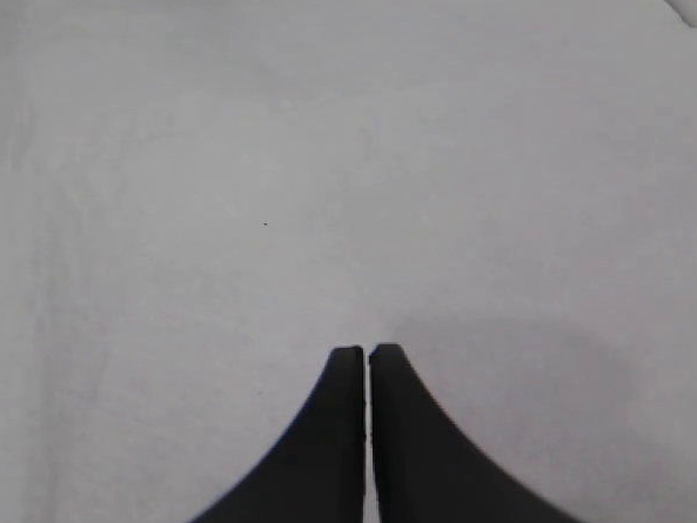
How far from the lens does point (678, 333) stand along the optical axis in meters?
0.23

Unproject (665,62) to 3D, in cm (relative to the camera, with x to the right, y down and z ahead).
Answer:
(19.4, -12.2, 34.8)

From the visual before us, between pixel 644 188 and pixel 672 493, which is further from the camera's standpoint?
pixel 644 188

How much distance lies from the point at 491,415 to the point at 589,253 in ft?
0.31

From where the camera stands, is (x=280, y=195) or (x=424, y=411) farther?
(x=280, y=195)

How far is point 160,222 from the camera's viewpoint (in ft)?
0.89

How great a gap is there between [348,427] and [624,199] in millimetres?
235

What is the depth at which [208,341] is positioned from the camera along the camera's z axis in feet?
0.76

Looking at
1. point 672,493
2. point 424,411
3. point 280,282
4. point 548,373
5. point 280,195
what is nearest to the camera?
point 424,411

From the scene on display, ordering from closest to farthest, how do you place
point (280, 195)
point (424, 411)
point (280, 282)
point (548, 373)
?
point (424, 411) < point (548, 373) < point (280, 282) < point (280, 195)

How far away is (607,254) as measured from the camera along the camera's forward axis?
10.13 inches

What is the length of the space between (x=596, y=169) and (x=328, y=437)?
0.25m

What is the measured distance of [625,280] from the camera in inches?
9.78

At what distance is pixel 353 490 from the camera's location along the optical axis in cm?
8.2

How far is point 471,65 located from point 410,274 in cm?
16.5

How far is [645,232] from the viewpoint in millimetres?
265

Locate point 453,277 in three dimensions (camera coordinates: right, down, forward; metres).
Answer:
(0.045, 0.007, 0.250)

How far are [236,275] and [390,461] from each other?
17.8 centimetres

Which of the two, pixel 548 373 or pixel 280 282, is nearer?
pixel 548 373

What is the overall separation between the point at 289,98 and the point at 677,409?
24.2 centimetres

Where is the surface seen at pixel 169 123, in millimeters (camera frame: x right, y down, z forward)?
(-97, -75, 315)

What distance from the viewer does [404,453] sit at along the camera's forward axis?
85 millimetres

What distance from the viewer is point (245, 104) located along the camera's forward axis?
1.068ft
